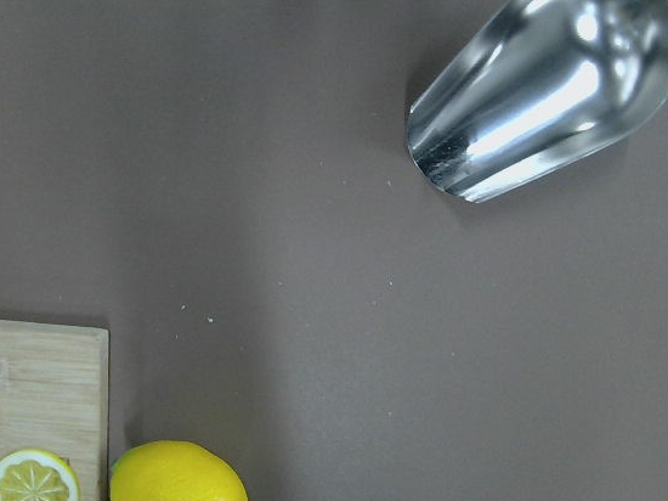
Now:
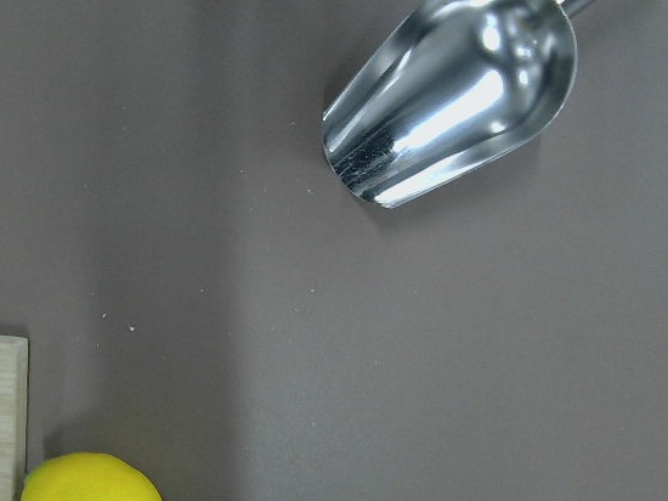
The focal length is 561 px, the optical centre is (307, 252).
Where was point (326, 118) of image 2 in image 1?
[411, 112]
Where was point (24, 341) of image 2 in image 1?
[105, 332]
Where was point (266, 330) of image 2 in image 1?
[343, 322]
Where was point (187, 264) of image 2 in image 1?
[265, 257]
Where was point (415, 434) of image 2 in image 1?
[490, 424]
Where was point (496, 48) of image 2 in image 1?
[592, 38]
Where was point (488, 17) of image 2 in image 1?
[586, 5]
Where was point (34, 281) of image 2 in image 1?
[113, 273]
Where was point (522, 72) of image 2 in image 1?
[619, 62]
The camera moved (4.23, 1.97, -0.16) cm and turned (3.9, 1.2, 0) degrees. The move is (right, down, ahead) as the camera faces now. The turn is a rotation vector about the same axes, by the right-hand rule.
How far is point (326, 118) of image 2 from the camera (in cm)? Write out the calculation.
Match in image 1: (411, 112)
Lens distortion: small
Without the rotation = (411, 112) rotated by (-3.9, -1.2, 0) degrees = (397, 152)
Disparity in x = 397 - 326 = 71 px
Pixels from centre = 397 - 307 = 90 px
Depth = (focal length * move right - pixels from centre * move ahead) / disparity = (561 * 4.23 - 90 * (-0.16)) / 71 = (2373.03 - (-14.4)) / 71 = 2387.43 / 71 = 33.6 cm
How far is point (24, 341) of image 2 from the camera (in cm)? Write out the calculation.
Match in image 1: (105, 332)
Lens distortion: small
Without the rotation = (105, 332) rotated by (-3.9, -1.2, 0) degrees = (89, 372)
Disparity in x = 89 - 24 = 65 px
Pixels from centre = 89 - 307 = -218 px
Depth = (focal length * move right - pixels from centre * move ahead) / disparity = (561 * 4.23 - (-218) * (-0.16)) / 65 = (2373.03 - 34.88) / 65 = 2338.15 / 65 = 36.0 cm
